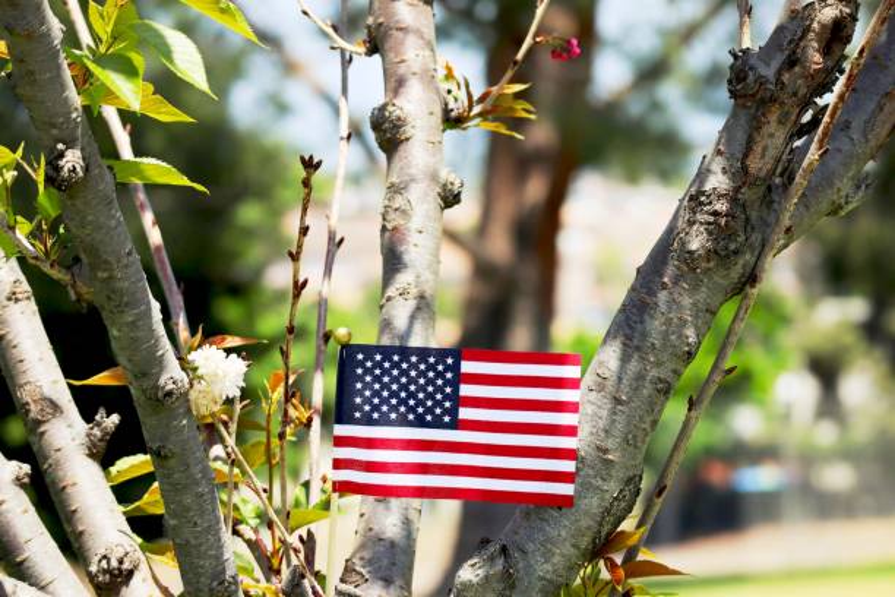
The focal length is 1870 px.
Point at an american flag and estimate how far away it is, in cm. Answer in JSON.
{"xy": [455, 423], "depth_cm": 119.7}
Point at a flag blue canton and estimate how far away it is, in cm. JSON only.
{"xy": [398, 387], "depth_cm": 118.6}
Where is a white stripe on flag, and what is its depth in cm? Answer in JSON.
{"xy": [452, 482], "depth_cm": 119.0}
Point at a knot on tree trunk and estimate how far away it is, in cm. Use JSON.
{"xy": [711, 228], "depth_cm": 114.8}
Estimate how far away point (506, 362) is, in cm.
119.6
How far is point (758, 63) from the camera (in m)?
1.15
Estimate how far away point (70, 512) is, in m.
1.18
